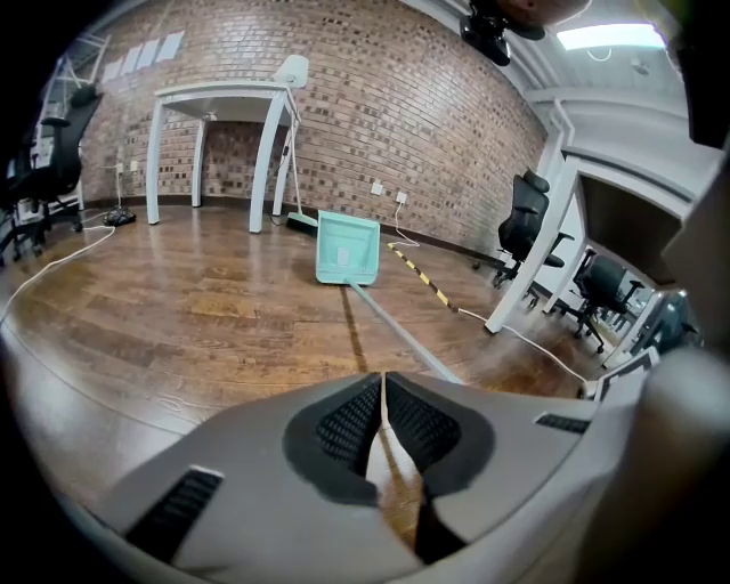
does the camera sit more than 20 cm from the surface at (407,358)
yes
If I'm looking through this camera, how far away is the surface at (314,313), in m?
0.425
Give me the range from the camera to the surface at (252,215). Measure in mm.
723
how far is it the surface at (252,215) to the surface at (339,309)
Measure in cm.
71.8
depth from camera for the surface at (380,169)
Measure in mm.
1260
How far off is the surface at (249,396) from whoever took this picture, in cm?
20.8
